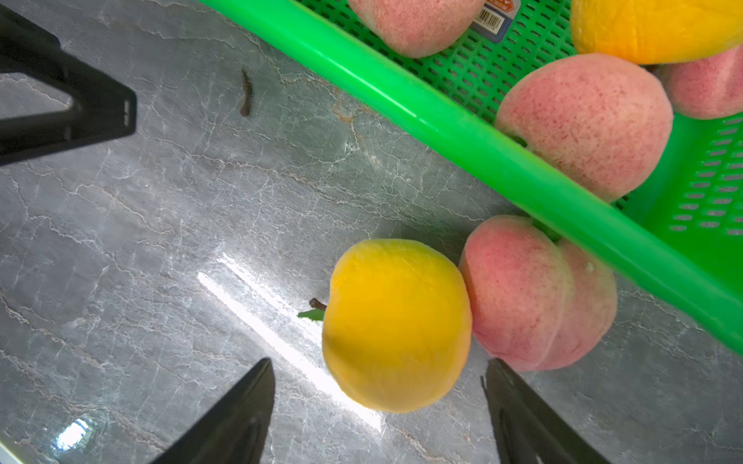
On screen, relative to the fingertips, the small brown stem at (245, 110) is higher.
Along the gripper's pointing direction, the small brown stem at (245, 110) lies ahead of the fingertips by 132 mm.
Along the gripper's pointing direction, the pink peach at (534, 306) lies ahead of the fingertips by 23 mm.
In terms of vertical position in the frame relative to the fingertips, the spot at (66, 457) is further down.
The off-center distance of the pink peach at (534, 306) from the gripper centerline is 66 mm right.
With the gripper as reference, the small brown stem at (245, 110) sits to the left.
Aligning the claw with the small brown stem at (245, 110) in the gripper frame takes 92 mm left and 75 mm up.
